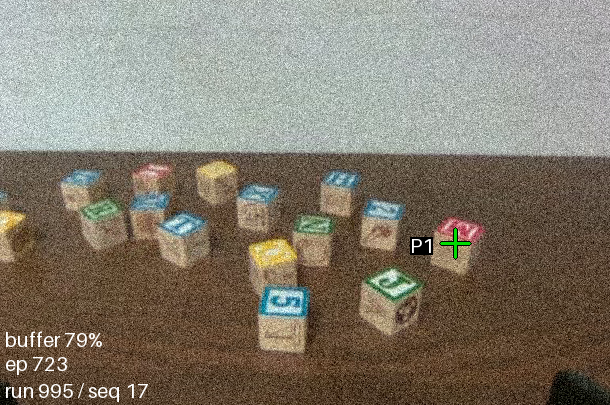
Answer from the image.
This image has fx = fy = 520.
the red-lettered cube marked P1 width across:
3.4 cm
